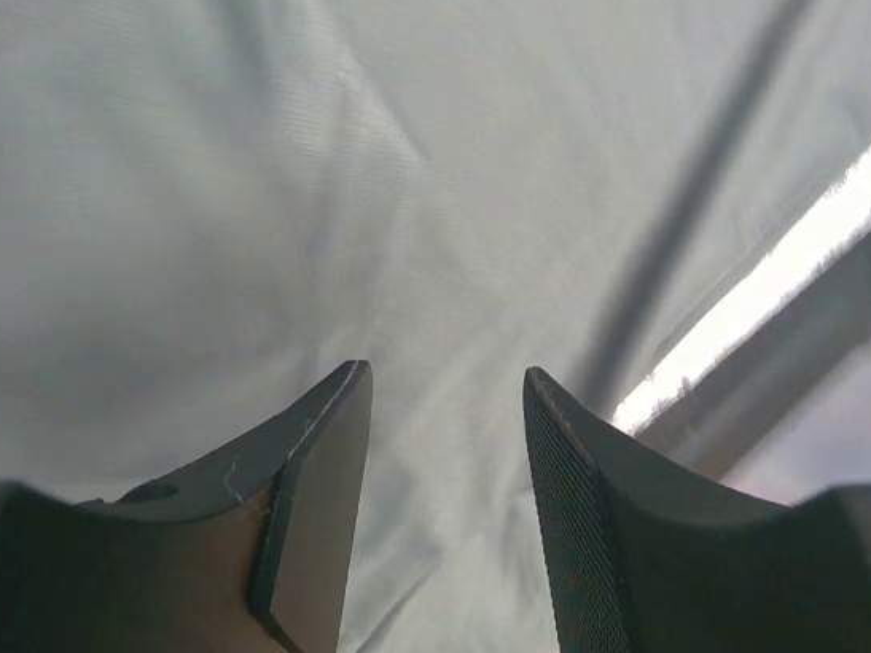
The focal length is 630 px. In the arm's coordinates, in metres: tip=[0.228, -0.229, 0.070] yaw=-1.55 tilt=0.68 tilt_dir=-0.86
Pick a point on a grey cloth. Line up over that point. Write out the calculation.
Grey cloth: at (266, 148)
Spot straight below the gripper: (349, 292)
Gap right in the picture: about -0.020 m
Gap up in the picture: about 0.045 m
Picture right, in the arm's axes = (cos(yaw), sin(yaw)) = (cos(-1.55), sin(-1.55)) = (0.021, -1.000)
Picture up, in the arm's axes = (-sin(yaw), cos(yaw)) = (1.000, 0.021)
Move = gap right * picture right + gap up * picture up = -0.020 * (0.021, -1.000) + 0.045 * (1.000, 0.021) = (0.045, 0.021) m
Goal = tip + move = (0.228, -0.229) + (0.045, 0.021) = (0.273, -0.208) m
Distance to move = sqrt(0.045^2 + 0.021^2) = 0.050 m
Lined up already (within 0.02 m)? 0.050 >= 0.02, so no
